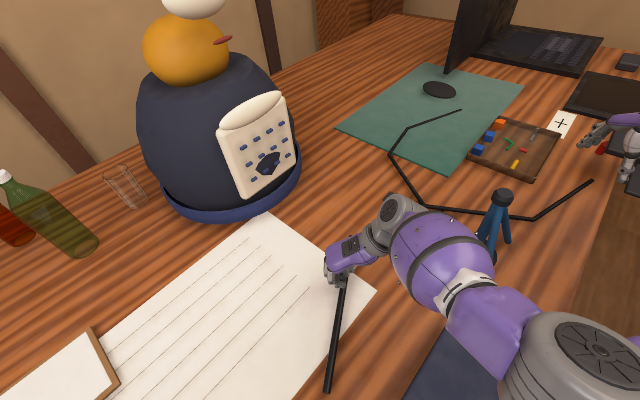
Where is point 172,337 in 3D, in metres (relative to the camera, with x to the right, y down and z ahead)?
(-0.318, 0.296, 0.626)

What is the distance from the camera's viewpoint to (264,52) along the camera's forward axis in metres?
2.40

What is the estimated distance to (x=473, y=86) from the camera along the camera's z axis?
48.76 inches

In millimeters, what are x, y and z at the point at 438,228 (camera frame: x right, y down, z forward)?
(149, 36, 364)

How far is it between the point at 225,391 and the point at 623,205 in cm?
226.7

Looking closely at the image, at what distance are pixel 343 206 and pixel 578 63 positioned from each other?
4.260ft

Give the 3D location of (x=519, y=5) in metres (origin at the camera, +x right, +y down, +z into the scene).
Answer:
(1.528, -1.490, 2.226)

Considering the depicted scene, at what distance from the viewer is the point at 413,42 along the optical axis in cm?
163.4

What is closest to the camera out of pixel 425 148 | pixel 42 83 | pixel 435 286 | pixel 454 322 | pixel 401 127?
pixel 454 322

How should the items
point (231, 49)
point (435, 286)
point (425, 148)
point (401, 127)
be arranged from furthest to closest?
point (231, 49), point (401, 127), point (425, 148), point (435, 286)

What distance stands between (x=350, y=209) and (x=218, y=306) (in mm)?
423

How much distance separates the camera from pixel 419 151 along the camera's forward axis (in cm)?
97.5

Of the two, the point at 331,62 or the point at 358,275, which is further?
the point at 331,62

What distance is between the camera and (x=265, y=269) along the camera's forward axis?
0.72 meters

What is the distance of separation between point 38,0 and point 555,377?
2.17 meters

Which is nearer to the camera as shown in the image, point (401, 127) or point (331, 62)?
point (401, 127)

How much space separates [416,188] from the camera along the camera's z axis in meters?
0.87

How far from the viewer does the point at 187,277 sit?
72.3 centimetres

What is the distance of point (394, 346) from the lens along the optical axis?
583 millimetres

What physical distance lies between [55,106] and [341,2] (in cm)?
205.2

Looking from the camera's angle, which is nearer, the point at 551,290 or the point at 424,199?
the point at 551,290

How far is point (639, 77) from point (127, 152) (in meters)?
2.09

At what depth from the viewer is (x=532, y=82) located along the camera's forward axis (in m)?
1.24
